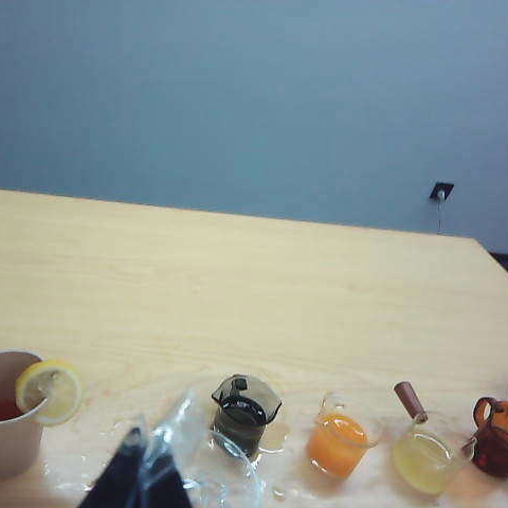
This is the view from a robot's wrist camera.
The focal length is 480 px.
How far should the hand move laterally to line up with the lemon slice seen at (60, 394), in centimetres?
left 9.9 cm
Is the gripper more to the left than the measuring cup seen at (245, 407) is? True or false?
true
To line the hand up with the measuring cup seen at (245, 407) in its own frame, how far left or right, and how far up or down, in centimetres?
right 5.7 cm, then down 27.3 cm
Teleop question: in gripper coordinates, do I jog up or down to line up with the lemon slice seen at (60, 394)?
down
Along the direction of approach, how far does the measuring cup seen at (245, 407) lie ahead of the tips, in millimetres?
270 mm
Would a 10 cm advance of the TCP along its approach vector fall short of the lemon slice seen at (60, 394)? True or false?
true
